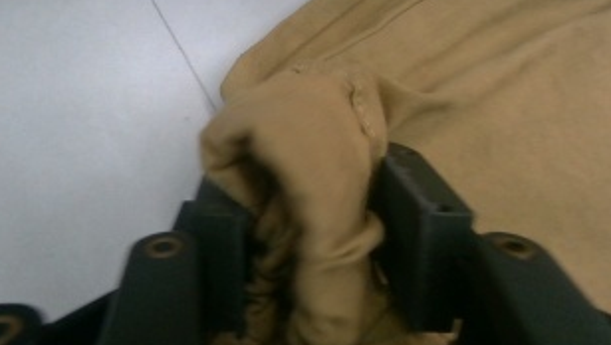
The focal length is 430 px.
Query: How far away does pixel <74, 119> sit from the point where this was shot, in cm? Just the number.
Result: 10.9
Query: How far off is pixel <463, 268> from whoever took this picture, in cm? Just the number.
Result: 7.1
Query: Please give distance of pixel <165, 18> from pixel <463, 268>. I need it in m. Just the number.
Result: 0.103
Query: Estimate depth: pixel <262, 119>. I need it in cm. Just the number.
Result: 7.5
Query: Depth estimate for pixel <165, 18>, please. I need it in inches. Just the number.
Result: 4.8
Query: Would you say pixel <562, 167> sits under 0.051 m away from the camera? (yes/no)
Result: No
